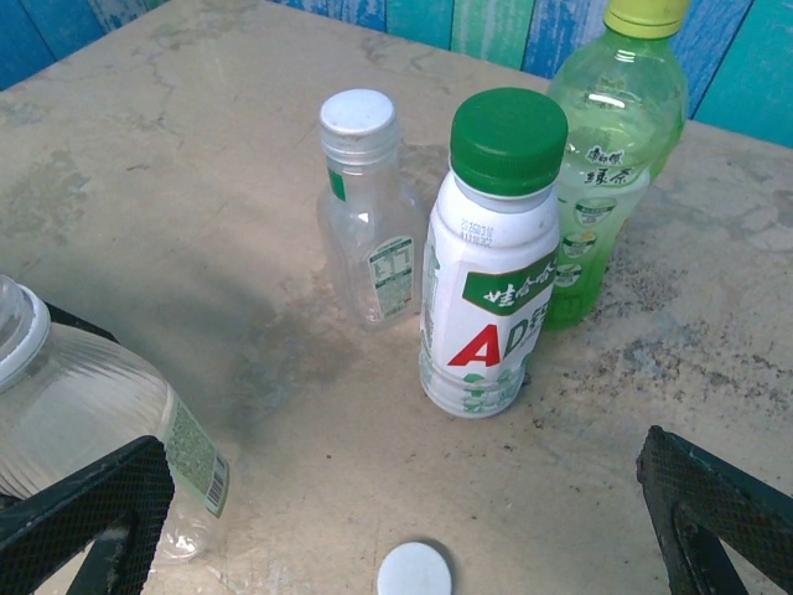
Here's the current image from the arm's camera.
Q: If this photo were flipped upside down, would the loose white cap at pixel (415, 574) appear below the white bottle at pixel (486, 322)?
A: no
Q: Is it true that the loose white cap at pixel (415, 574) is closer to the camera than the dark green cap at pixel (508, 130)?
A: no
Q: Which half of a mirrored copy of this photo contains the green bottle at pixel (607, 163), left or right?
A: left
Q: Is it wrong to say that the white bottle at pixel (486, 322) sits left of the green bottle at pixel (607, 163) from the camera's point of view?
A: no
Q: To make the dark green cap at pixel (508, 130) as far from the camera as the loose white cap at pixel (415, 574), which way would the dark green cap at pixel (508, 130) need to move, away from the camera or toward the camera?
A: away from the camera
